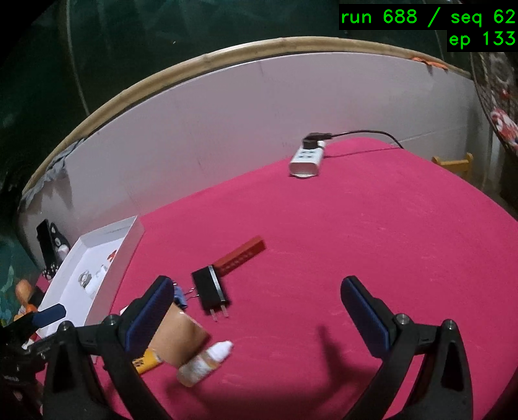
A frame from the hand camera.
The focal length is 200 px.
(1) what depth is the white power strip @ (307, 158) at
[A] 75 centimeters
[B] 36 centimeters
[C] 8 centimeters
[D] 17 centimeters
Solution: B
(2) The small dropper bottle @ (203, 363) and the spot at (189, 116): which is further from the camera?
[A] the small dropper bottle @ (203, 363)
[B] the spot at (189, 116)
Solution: B
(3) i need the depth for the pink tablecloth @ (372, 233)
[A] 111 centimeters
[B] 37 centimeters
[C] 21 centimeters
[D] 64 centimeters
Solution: C
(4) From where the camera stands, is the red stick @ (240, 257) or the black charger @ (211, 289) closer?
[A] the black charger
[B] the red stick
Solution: A
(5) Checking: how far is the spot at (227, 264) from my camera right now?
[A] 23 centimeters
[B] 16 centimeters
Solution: A
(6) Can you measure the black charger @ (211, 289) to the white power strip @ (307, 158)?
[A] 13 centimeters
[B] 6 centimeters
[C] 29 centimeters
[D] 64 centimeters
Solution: C
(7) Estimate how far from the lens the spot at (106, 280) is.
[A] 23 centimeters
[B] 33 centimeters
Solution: A
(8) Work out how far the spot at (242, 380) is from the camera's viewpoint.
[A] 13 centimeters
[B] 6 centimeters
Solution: A
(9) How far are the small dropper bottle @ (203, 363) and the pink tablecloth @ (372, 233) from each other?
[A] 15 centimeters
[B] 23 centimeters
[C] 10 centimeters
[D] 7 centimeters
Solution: B
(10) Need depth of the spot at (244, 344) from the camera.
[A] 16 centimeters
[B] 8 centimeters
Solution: A
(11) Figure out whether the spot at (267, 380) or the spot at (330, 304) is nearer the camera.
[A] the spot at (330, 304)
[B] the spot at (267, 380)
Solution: B
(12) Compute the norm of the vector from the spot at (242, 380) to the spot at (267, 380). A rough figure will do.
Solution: 2 centimeters
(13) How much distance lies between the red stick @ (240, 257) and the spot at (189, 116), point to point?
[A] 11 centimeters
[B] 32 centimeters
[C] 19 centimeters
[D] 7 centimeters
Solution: B
